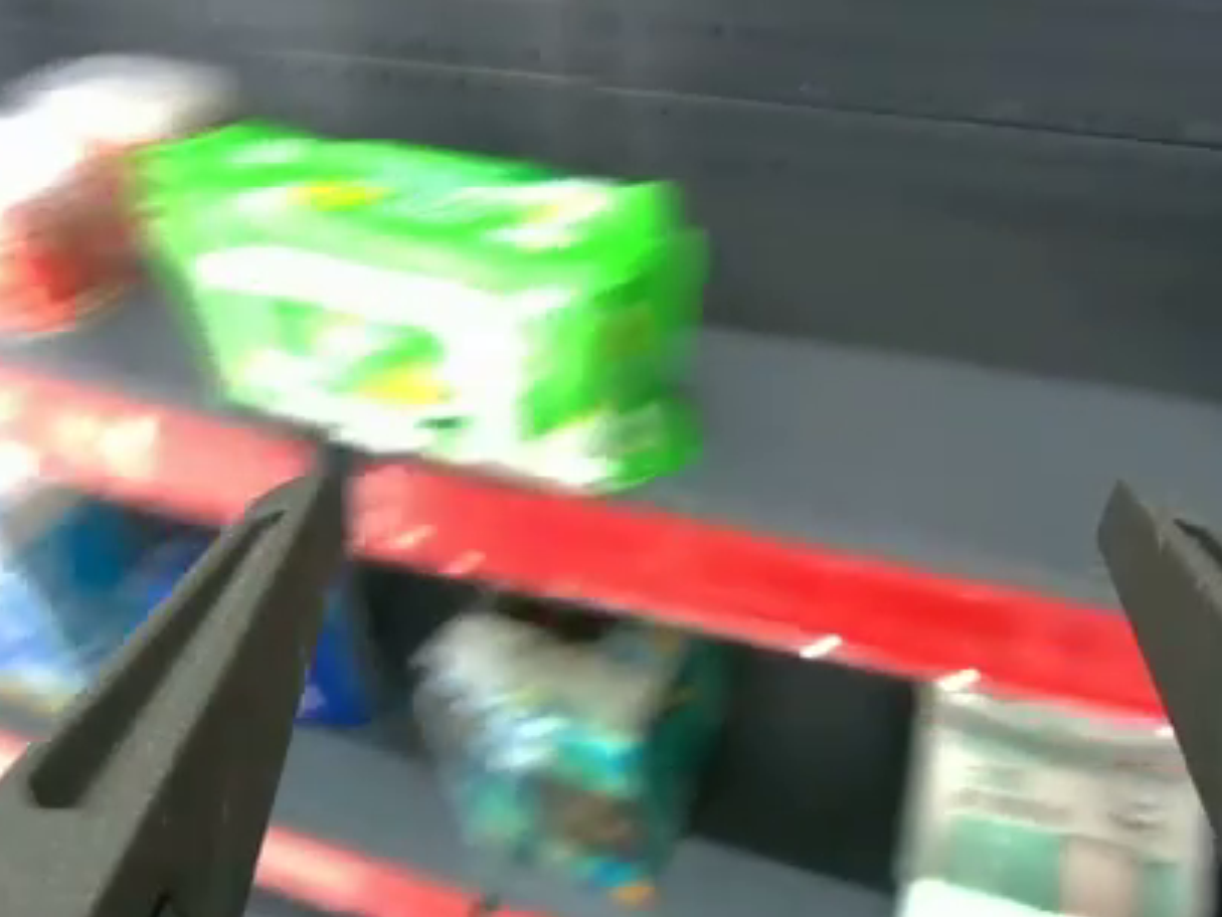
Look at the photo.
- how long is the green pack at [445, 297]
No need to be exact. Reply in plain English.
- The longest visible dimension of the green pack at [445, 297] is 20 cm.
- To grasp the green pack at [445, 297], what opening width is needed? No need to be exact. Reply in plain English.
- The real width of the green pack at [445, 297] is roughly 11 cm.
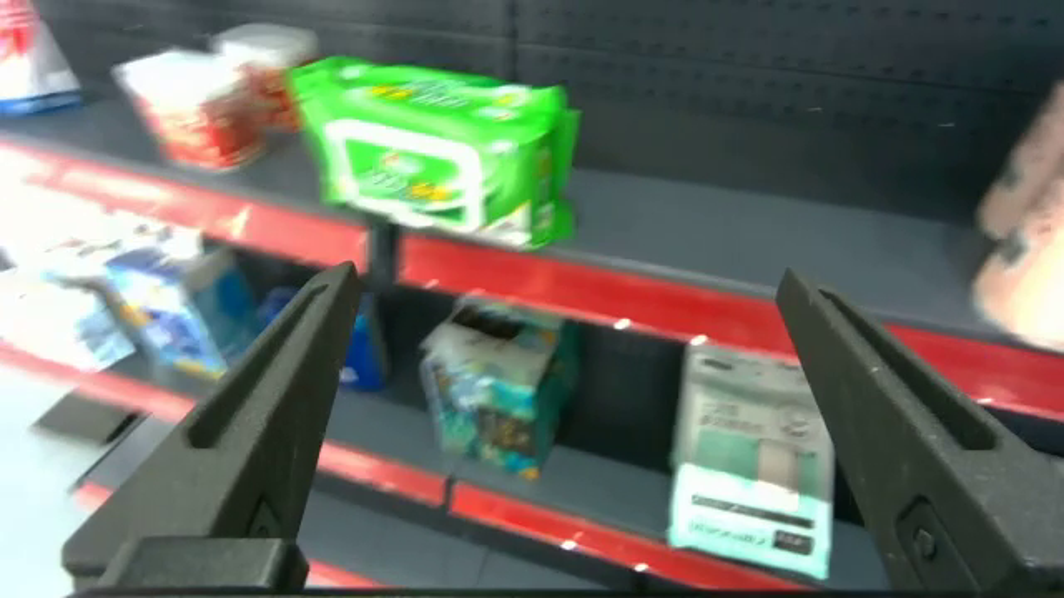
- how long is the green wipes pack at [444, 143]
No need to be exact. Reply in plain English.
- The longest visible dimension of the green wipes pack at [444, 143] is 19 cm.
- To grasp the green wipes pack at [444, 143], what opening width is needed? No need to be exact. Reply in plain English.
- The real width of the green wipes pack at [444, 143] is roughly 11 cm.
